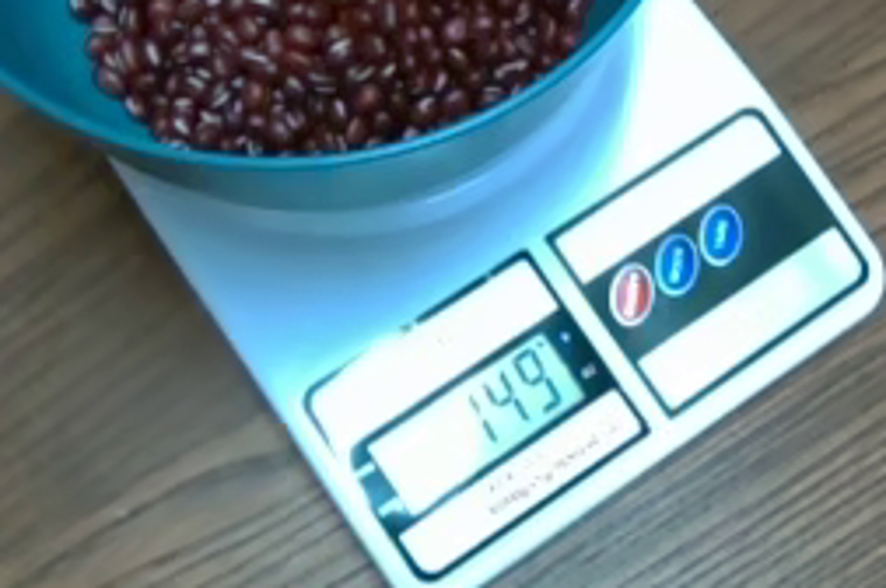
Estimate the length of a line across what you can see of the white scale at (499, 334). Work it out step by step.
Actual span ≈ 15.1 cm
Edges: (272, 398), (750, 73)
Span in pixels = √((750 − 272)² + (398 − 73)²) = 578 px
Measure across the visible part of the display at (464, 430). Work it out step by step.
Actual span ≈ 5.1 cm
Edges: (391, 479), (563, 365)
Span in pixels = √((563 − 391)² + (479 − 365)²) = 206 px
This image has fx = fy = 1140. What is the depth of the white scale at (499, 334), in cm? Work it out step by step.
Depth = focal length × actual span ÷ span in pixels = 1140 × 15.1 ÷ 578 = 29.8 cm
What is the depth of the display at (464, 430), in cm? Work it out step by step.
Depth = focal length × actual span ÷ span in pixels = 1140 × 5.1 ÷ 206 = 28.2 cm
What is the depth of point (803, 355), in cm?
29.2
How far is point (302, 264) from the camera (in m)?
0.283
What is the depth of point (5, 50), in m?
0.230
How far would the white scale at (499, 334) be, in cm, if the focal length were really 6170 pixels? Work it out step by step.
Depth = focal length × actual span ÷ span in pixels = 6170 × 15.1 ÷ 578 = 161.2 cm
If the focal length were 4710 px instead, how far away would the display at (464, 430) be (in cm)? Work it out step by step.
Depth = focal length × actual span ÷ span in pixels = 4710 × 5.1 ÷ 206 = 116.6 cm
